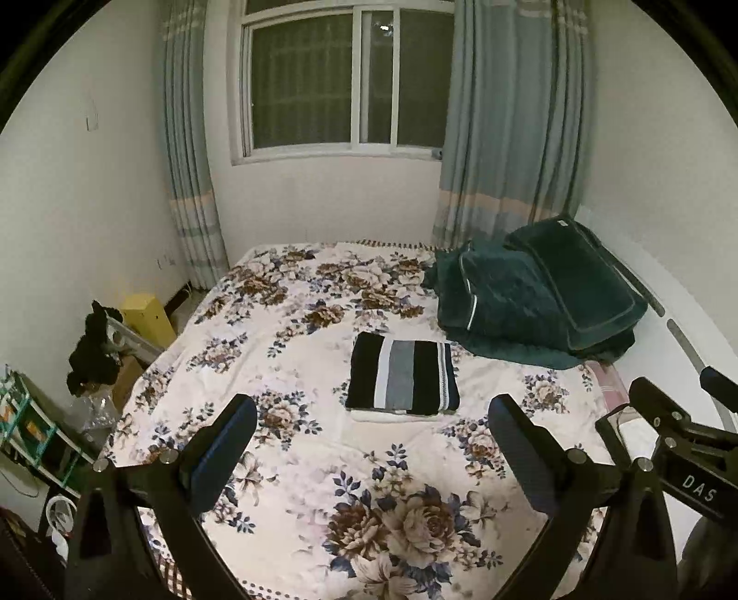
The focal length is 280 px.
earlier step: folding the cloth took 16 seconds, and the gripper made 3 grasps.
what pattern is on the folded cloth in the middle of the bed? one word striped
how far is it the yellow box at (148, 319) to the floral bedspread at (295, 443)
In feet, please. About 4.4 ft, straight-line.
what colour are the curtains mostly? greyish blue
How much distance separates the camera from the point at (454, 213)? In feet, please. It's 4.9 ft away.
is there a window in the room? yes, there's a window on the far wall.
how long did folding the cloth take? 16 seconds
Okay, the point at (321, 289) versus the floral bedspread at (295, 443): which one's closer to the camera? The floral bedspread at (295, 443) is closest.
